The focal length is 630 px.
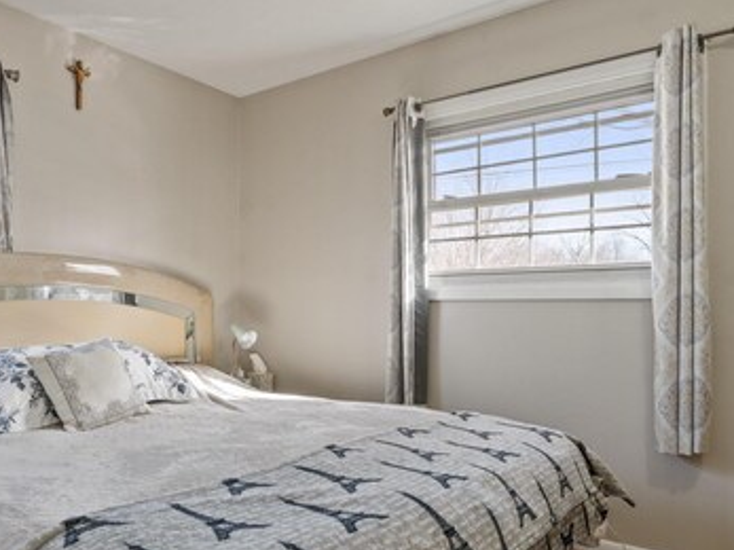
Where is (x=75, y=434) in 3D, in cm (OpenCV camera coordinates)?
(-103, 57, 205)

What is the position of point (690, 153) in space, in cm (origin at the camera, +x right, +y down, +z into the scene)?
(122, -46, 278)

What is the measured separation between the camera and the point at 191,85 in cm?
383

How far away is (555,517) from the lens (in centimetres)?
194

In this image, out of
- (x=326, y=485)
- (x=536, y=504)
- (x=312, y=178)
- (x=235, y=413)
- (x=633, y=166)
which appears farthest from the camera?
(x=312, y=178)

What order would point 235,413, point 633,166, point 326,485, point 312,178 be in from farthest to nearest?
point 312,178
point 633,166
point 235,413
point 326,485

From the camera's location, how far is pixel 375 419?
239 centimetres

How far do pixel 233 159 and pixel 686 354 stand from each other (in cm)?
276

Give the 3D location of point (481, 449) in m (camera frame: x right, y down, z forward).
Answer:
(0.33, 0.53, 1.98)

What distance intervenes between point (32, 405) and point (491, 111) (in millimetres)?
2539

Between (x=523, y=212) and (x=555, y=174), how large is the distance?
220mm

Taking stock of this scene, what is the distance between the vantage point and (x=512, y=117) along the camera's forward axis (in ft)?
10.9

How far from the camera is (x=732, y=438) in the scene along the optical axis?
277 centimetres

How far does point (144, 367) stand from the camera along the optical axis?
2627mm

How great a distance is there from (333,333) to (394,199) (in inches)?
34.1

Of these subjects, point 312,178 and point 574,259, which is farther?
point 312,178

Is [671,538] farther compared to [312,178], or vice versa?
[312,178]

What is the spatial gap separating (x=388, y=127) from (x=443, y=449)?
2.12m

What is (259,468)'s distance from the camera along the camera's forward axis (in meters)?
1.69

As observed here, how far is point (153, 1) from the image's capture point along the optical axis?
9.44 ft

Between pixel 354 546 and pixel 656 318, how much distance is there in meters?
2.00

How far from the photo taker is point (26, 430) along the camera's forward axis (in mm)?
2029

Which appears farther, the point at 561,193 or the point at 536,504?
the point at 561,193
